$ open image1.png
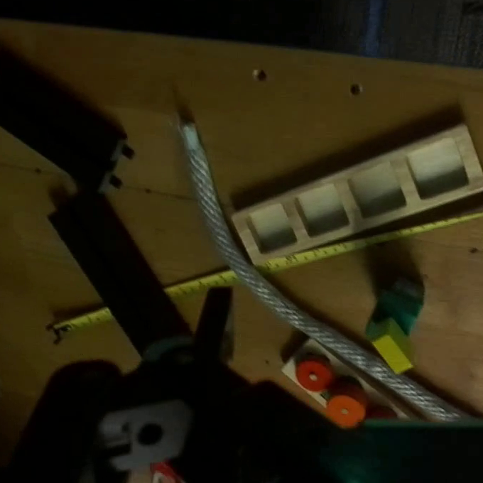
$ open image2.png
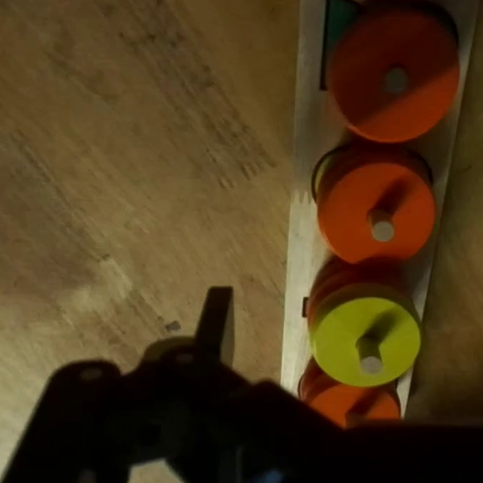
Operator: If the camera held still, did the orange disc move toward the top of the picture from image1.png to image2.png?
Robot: yes
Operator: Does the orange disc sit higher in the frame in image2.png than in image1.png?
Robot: yes
